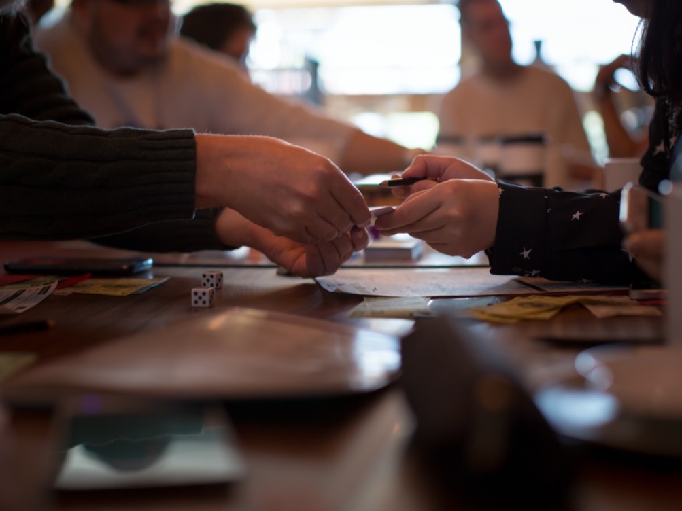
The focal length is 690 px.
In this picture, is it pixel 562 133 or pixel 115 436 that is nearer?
pixel 115 436

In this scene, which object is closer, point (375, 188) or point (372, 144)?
point (375, 188)

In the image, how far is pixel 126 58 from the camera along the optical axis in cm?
254

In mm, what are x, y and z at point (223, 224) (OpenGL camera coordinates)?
(-202, 53, -1185)

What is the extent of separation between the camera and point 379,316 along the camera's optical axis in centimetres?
76

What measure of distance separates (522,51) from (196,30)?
2567 mm

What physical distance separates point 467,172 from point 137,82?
1.90 metres

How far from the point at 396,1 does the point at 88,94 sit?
3.36 m

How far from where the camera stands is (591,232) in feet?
3.06

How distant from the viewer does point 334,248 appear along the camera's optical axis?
1007 mm

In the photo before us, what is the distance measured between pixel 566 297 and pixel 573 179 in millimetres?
2163

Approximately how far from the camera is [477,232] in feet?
3.03

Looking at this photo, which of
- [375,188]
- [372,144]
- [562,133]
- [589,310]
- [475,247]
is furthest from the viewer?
[562,133]

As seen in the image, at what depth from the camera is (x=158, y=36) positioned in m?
2.49

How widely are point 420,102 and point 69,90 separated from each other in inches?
131

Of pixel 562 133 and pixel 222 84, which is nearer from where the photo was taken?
pixel 222 84

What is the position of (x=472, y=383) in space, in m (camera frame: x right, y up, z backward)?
(0.07, -0.07, -0.37)

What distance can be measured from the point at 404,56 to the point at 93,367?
17.0ft

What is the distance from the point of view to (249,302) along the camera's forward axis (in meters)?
0.89

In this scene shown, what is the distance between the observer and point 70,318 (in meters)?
0.79

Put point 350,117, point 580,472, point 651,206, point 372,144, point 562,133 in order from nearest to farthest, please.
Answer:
point 580,472 → point 651,206 → point 372,144 → point 562,133 → point 350,117

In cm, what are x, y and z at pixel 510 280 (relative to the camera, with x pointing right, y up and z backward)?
(25, -4, -102)

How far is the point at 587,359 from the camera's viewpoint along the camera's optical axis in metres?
0.47
